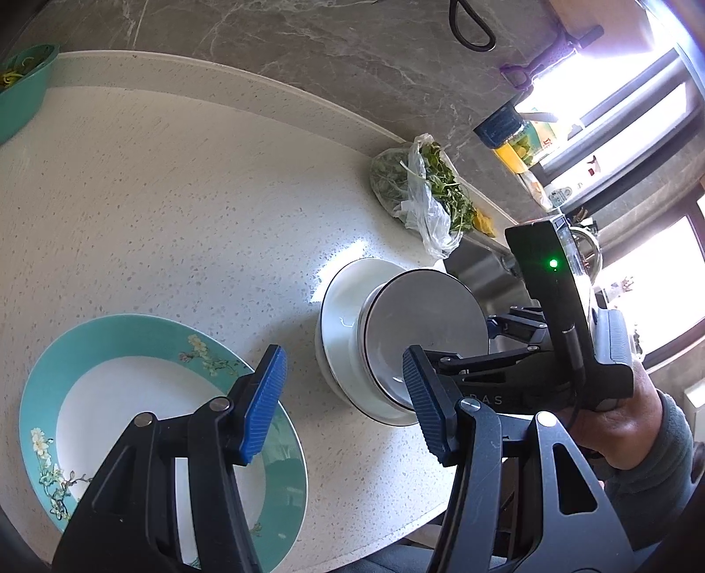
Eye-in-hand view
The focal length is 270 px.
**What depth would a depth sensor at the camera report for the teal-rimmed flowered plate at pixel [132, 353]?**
5.9 inches

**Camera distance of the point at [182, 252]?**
8.8 inches

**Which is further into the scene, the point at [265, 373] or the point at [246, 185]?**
the point at [246, 185]

